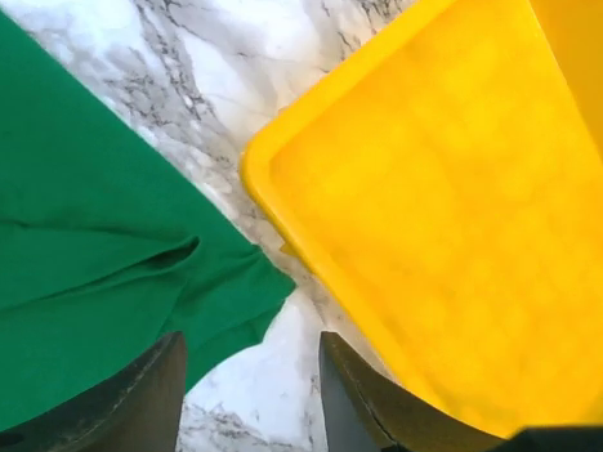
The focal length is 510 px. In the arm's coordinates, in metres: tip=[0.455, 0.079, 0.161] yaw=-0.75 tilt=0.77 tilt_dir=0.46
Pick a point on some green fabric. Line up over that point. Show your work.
Green fabric: at (31, 244)
Going straight down, the gripper lands at: (180, 279)
Gap right in the picture ≈ -0.073 m
Gap up in the picture ≈ 0.021 m
Picture right, in the arm's axes = (cos(yaw), sin(yaw)) = (cos(-0.75), sin(-0.75)) = (0.732, -0.682)
Picture up, in the arm's axes = (-sin(yaw), cos(yaw)) = (0.682, 0.732)
Move = gap right · picture right + gap up · picture up = -0.073 · (0.732, -0.682) + 0.021 · (0.682, 0.732) = (-0.039, 0.065) m
Target = tip + move = (0.455, 0.079) + (-0.039, 0.065) = (0.416, 0.144) m
Distance to move = √((-0.039)² + 0.065²) = 0.076 m
Lined up before the move (within 0.02 m)? 0.076 ≥ 0.02, so no
